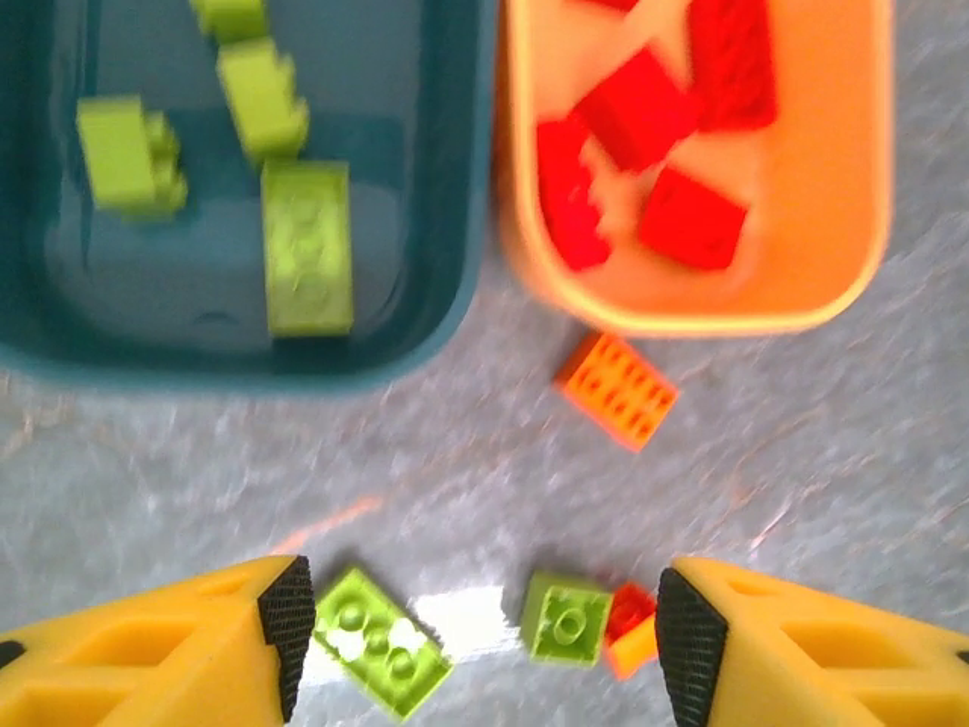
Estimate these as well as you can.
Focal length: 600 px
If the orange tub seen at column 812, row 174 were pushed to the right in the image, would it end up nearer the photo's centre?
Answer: no
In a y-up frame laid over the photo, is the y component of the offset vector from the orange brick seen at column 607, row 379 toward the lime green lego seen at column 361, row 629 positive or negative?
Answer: negative
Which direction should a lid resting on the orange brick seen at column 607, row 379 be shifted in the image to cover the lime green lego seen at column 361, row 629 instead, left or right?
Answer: left
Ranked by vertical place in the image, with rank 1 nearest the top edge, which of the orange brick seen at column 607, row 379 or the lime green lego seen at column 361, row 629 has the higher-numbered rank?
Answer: the lime green lego
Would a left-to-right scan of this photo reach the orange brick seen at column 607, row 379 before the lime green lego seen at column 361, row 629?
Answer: no
